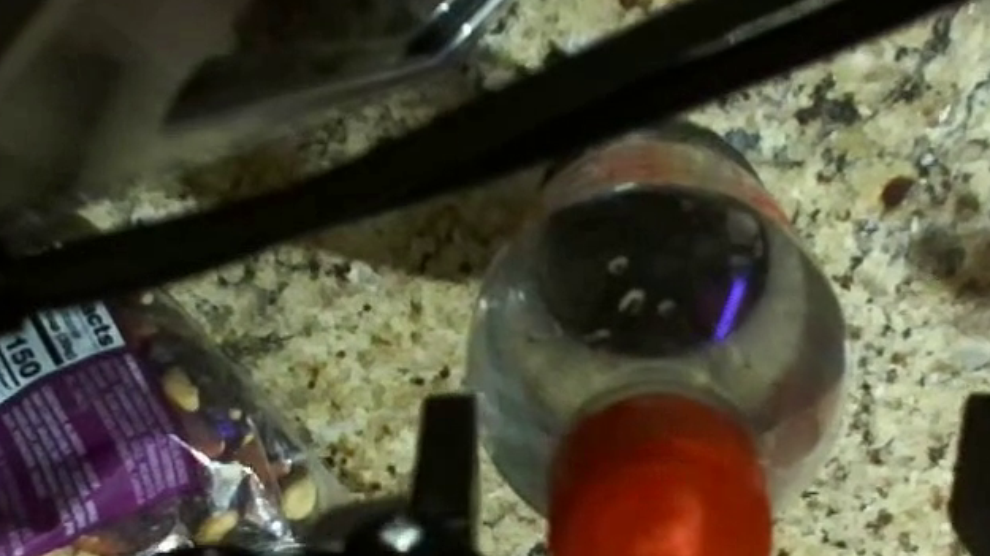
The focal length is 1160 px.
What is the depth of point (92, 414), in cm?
31.9
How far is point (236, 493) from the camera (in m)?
0.338
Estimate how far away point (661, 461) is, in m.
0.145
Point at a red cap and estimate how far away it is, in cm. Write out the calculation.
Pixel: (659, 515)
Edge pixels: (548, 517), (772, 517)
Span in pixels = 772 - 548 = 224 px
Actual span ~ 2.8 cm
Distance = focal length * actual span / span in pixels = 1160 * 2.8 / 224 = 14.5 cm
